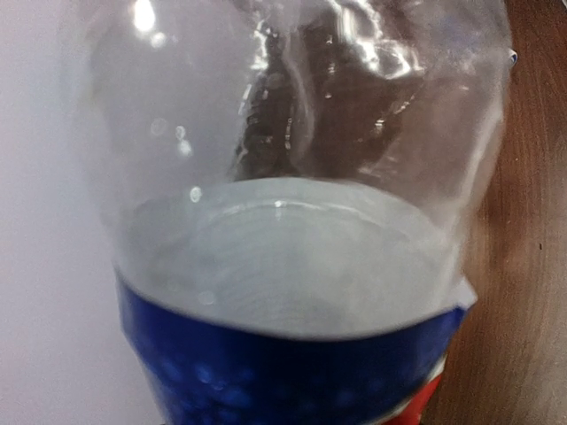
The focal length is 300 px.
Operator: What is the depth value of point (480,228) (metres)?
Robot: Point (480,228) sits 0.328 metres from the camera.
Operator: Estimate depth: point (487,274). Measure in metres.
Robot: The range from the camera to point (487,274) is 0.310 metres.
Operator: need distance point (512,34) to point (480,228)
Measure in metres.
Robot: Taking depth into account, point (512,34) and point (480,228) are 0.342 metres apart.
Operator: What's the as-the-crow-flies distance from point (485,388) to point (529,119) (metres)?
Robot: Taking depth into account, point (485,388) and point (529,119) are 0.359 metres apart.
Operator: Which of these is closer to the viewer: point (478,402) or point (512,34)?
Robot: Between point (478,402) and point (512,34), the one closer to the camera is point (478,402).
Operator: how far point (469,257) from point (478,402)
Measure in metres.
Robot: In the real scene, point (469,257) and point (478,402) are separated by 0.188 metres, point to point.
